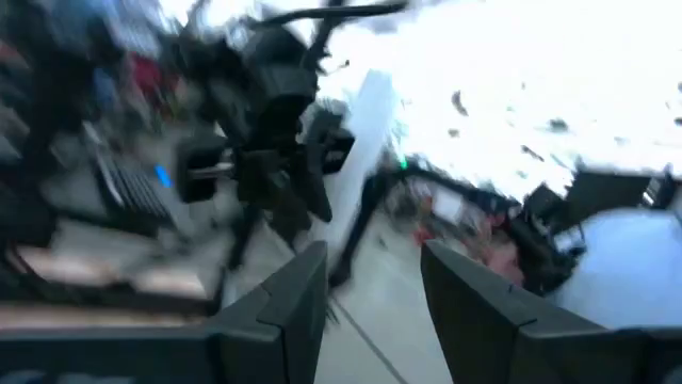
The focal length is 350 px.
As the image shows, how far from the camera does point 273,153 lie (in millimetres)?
302

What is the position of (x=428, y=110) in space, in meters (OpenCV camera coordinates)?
(0.593, -0.593, 2.410)

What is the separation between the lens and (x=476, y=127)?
2.310 meters

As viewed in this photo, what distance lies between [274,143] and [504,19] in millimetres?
2399

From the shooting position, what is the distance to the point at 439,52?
7.639ft

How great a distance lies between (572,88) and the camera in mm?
2030

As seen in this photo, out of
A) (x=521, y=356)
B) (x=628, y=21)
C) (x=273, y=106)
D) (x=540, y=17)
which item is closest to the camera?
(x=521, y=356)

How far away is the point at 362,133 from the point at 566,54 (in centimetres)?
226.0

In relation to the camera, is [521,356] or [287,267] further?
[287,267]

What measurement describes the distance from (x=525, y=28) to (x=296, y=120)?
237.4 centimetres

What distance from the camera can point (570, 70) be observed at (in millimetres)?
2035

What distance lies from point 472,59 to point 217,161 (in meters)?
2.381

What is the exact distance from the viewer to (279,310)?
0.063m

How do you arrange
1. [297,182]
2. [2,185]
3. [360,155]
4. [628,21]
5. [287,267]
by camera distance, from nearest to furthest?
[287,267], [297,182], [360,155], [2,185], [628,21]

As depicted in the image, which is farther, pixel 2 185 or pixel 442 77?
pixel 442 77

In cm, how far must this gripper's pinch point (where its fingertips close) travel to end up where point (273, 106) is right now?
22.5

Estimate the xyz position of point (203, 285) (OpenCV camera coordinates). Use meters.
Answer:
(-0.305, 0.194, 0.743)

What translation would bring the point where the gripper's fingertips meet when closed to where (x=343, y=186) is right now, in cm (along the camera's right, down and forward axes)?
(-1.1, -2.9, 27.0)

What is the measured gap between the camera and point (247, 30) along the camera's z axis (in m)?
0.337

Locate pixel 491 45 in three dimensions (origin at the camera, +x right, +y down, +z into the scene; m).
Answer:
(0.963, -0.977, 2.232)

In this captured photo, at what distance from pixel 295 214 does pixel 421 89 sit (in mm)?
2300

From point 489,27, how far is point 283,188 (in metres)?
2.433

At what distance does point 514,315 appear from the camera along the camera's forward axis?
0.061 metres

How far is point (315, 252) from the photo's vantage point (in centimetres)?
9.6

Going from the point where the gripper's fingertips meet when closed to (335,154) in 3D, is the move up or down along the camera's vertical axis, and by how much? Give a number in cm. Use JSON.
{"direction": "up", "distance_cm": 6.4}

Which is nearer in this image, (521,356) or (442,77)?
(521,356)

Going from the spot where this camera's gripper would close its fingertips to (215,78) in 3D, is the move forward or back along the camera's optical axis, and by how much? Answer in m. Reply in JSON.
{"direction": "forward", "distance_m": 0.245}
